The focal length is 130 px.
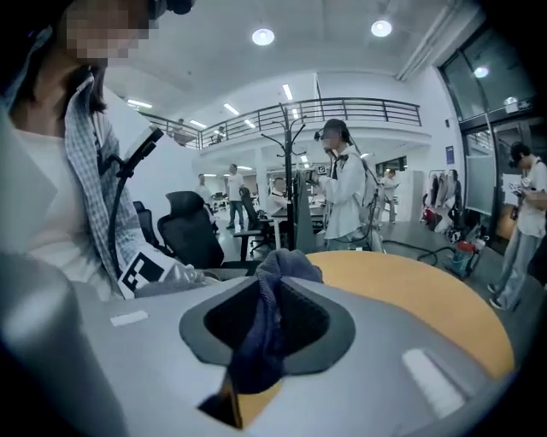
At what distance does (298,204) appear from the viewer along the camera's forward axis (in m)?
0.84

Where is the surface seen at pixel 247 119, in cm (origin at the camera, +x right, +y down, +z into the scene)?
(-78.5, -298.1, 348.0)

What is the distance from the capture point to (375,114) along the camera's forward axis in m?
2.30

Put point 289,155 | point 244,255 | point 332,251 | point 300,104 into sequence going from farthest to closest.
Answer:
point 300,104
point 244,255
point 289,155
point 332,251

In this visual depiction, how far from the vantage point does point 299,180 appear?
850mm

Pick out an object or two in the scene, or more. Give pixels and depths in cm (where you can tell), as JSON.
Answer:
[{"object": "cloth", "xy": [278, 274]}, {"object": "black office chair", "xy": [189, 226], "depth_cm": 74.8}]

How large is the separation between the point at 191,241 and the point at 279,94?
182.78 inches

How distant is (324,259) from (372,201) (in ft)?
1.91

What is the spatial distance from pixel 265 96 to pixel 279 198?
147.00 inches

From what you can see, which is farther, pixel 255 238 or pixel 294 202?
pixel 255 238

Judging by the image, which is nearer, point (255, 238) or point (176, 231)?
point (176, 231)

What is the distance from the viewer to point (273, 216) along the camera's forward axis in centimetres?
159.6

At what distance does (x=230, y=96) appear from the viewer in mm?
3067

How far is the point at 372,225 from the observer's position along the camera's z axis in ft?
2.59

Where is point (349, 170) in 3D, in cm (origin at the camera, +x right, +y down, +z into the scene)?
(51.0, -28.7, 75.1)

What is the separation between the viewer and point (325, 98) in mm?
2674

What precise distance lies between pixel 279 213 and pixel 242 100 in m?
4.07

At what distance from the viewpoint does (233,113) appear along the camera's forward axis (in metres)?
3.66
